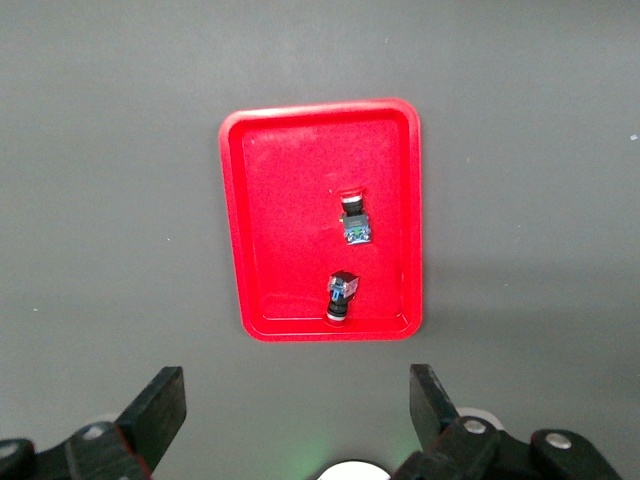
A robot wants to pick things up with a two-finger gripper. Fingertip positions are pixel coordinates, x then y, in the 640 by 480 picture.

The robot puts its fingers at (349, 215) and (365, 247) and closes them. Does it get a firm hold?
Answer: No

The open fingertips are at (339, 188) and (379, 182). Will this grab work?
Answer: No

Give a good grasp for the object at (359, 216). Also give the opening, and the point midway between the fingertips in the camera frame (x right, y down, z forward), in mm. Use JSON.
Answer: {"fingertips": [[336, 218], [374, 213]], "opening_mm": 55, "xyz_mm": [45, -39, 547]}

